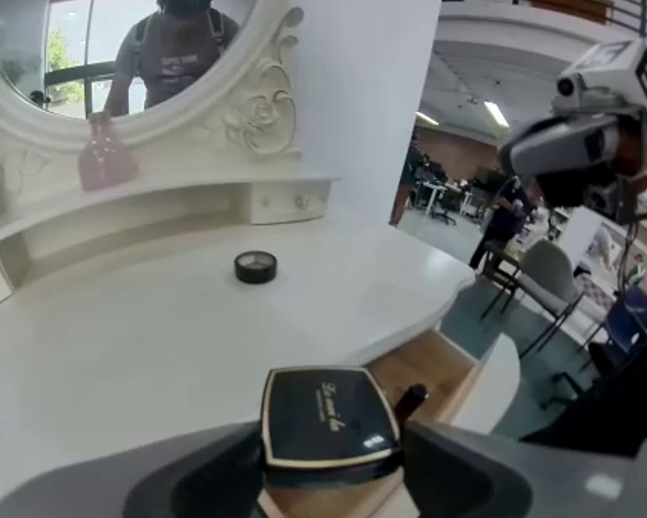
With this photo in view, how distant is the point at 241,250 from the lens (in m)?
0.323

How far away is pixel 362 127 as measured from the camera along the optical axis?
65.4 cm

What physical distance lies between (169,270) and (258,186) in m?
0.198

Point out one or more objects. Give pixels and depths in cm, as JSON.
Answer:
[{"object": "black compact", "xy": [325, 416], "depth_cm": 8.6}]

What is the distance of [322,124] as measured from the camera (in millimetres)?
552

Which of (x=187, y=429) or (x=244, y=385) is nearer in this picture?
(x=187, y=429)

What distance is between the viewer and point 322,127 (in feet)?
1.825

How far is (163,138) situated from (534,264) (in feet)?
5.948

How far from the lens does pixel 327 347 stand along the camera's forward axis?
19.0 cm

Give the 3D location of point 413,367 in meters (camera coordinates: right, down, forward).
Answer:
(0.147, 0.170, 0.328)

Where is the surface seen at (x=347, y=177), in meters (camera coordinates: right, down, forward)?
(0.071, -0.251, 0.702)

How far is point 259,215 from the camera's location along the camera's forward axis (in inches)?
16.01

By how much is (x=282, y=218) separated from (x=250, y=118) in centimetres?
20.3

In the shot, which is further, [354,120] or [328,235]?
[354,120]

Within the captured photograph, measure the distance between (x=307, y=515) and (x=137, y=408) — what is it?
0.190 m

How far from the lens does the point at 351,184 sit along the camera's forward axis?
28.82 inches

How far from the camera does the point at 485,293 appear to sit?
6.296 feet
